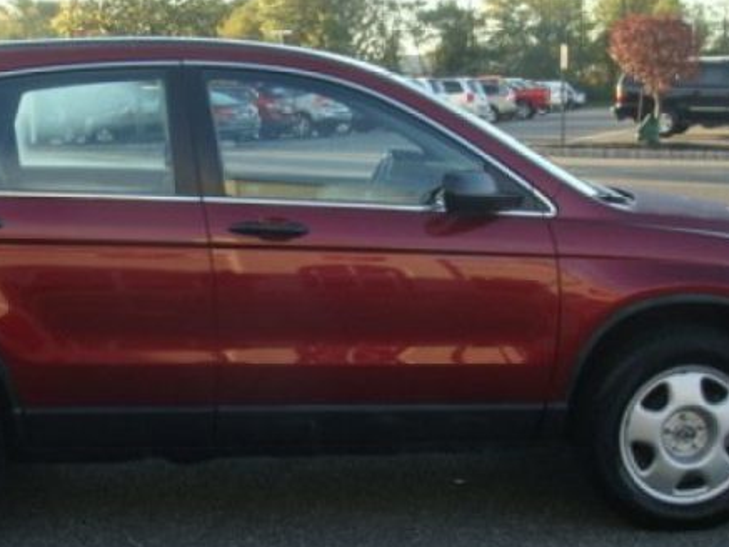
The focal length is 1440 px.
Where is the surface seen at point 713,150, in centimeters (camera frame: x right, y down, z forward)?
(696, -245, 2951)

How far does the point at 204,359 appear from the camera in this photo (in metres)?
4.91

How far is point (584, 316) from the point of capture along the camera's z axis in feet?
16.6

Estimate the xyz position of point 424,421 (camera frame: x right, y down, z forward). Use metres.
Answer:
(0.21, 0.51, 5.04)

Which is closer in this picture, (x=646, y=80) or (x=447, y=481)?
(x=447, y=481)

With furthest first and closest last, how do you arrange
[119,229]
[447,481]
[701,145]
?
1. [701,145]
2. [447,481]
3. [119,229]

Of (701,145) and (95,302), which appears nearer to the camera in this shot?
(95,302)

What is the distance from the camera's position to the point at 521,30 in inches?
3121

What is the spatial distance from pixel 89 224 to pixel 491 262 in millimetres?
1376

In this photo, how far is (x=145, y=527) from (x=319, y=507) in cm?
68

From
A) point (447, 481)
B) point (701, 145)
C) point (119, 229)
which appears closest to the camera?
point (119, 229)

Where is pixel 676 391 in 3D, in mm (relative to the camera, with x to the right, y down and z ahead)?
(1083, 410, 5119)

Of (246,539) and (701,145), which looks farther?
(701,145)

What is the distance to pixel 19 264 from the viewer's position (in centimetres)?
479

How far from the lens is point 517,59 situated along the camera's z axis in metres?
80.2

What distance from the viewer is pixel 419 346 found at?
4991mm

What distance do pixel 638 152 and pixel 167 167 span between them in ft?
84.7

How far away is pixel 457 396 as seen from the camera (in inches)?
199

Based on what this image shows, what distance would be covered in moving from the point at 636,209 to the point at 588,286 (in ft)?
1.35

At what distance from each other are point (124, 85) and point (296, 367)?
1.15m

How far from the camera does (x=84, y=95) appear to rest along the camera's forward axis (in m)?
4.99

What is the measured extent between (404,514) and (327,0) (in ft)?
208

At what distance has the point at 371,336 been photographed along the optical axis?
4.96 metres
